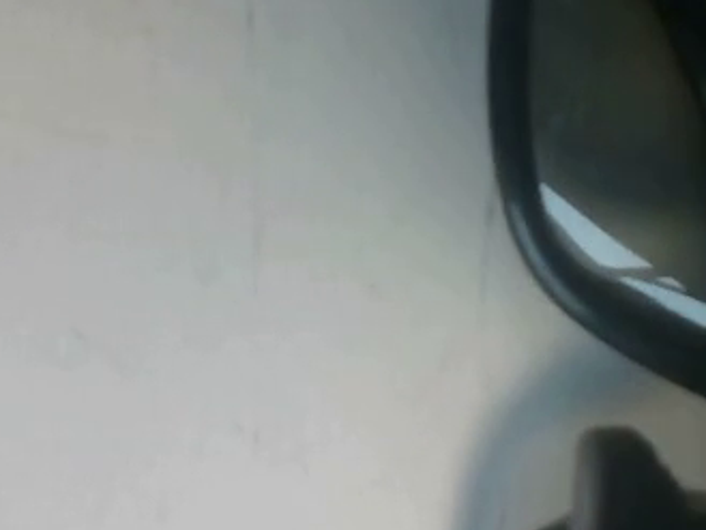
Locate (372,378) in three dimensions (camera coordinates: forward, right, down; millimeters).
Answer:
(151, 2, 13)

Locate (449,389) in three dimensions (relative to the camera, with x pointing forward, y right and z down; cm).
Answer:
(15.0, 1.1, 1.4)

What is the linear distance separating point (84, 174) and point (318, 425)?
40 millimetres

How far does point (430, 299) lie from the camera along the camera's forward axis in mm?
147

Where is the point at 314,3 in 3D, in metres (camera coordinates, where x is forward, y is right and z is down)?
(0.139, -0.004, -0.028)

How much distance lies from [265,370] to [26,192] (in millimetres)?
34

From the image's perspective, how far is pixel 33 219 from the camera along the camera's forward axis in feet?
0.482

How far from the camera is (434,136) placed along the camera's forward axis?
14.2 cm

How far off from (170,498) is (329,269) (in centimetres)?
3.5

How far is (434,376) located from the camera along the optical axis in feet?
0.492

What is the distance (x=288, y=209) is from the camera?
0.479 ft

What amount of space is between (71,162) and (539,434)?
0.203ft

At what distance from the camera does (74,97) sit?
0.469 feet

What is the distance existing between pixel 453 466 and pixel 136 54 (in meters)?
0.060

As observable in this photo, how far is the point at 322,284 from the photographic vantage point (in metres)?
0.148

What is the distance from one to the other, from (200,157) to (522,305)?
0.040 meters

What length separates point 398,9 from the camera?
0.452 ft

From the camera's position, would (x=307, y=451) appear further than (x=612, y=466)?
Yes

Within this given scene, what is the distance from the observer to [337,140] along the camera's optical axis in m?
0.143

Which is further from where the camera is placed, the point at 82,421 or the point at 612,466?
the point at 82,421
